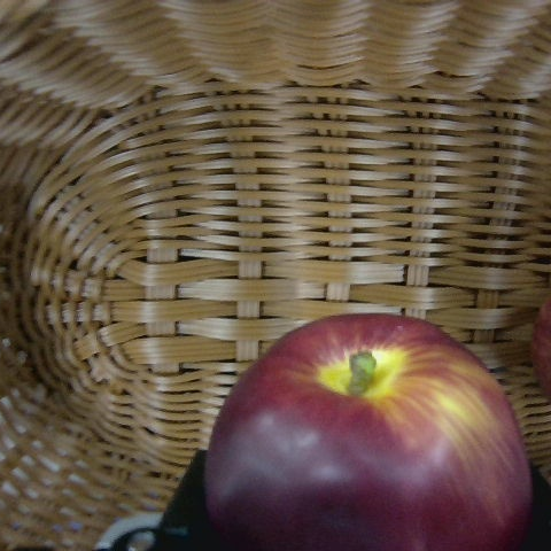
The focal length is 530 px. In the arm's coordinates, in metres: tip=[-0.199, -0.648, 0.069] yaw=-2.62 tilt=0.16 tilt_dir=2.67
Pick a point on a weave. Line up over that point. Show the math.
Weave: at (245, 230)
Where the gripper would land: (330, 378)
Offset right in the picture ≈ -0.031 m
Offset up in the picture ≈ 0.064 m
Picture right, in the arm's axes = (cos(yaw), sin(yaw)) = (cos(-2.62), sin(-2.62)) = (-0.867, -0.498)
Picture up, in the arm's axes = (-sin(yaw), cos(yaw)) = (0.498, -0.867)
Move = offset right · picture right + offset up · picture up = -0.031 · (-0.867, -0.498) + 0.064 · (0.498, -0.867) = (0.059, -0.040) m
Goal = tip + move = (-0.199, -0.648) + (0.059, -0.040) = (-0.140, -0.688) m
Distance to move = √(0.059² + (-0.040)²) = 0.071 m
Lined up before moving (within 0.02 m)? 0.071 ≥ 0.02, so no
